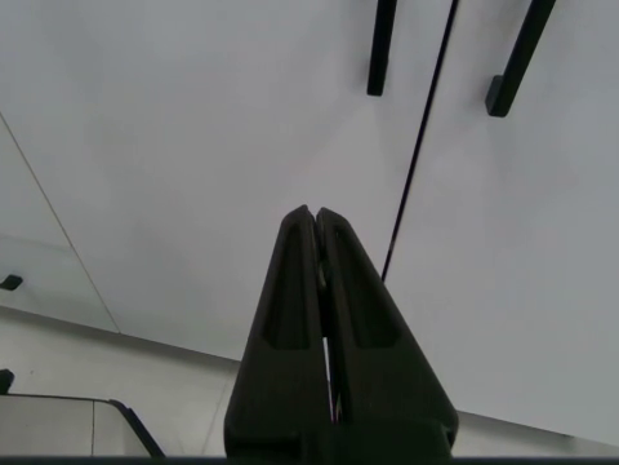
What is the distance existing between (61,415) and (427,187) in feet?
1.574

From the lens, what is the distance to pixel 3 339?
0.763 m

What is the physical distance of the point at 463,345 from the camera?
488 mm

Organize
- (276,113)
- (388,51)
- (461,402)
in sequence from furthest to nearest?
1. (461,402)
2. (276,113)
3. (388,51)

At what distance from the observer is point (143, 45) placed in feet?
1.002

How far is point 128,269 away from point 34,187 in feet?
0.478

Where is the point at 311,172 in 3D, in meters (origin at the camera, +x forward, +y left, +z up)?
(0.357, 0.000, 0.051)

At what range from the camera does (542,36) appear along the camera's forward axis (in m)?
0.252

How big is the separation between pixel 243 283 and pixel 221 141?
197mm

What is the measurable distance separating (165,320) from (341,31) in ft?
1.590

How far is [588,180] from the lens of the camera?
311 millimetres

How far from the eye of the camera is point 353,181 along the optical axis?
1.161ft

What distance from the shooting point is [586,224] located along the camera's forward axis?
1.109 ft

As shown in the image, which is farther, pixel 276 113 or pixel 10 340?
pixel 10 340

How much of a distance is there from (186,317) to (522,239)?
434 millimetres

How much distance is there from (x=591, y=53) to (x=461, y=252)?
183mm

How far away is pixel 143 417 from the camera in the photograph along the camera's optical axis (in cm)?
68.0

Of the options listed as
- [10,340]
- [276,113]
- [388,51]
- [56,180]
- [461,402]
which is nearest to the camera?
[388,51]

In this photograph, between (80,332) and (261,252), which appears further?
(80,332)

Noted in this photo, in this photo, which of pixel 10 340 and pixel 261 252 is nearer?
pixel 261 252

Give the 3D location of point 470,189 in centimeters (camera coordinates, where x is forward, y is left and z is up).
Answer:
(33.6, -12.4, 3.4)

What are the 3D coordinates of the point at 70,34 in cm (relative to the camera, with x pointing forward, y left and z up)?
(31.1, 18.5, 15.3)

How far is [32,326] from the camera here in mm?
782
